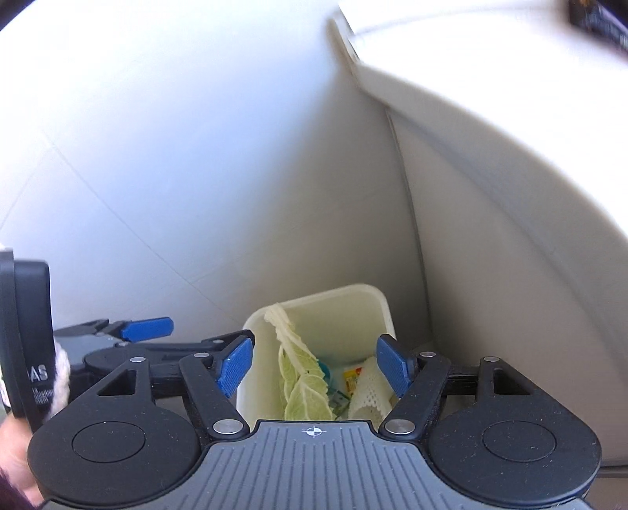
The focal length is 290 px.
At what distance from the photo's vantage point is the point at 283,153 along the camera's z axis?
31.5cm

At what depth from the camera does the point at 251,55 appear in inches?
8.92

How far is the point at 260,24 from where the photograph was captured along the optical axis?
204 millimetres

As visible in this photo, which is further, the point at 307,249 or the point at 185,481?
the point at 307,249

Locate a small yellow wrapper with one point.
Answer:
(351,378)

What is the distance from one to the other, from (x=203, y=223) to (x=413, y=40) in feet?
1.09

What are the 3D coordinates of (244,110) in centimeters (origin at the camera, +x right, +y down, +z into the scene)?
(-7.6, -16.7, 26.8)

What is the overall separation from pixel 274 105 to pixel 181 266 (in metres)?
0.26

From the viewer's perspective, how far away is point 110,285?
386mm

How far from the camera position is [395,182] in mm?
372

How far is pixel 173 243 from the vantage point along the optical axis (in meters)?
0.37

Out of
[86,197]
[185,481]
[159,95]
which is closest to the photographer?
[185,481]

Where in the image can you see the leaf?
(304, 380)

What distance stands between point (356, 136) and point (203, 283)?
1.001 ft

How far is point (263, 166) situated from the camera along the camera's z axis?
1.055ft

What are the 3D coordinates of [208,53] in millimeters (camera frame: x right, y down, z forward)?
(-105, -210, 213)

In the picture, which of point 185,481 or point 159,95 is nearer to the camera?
point 185,481

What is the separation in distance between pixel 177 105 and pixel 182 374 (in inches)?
11.11

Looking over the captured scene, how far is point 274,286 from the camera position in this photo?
0.47 meters
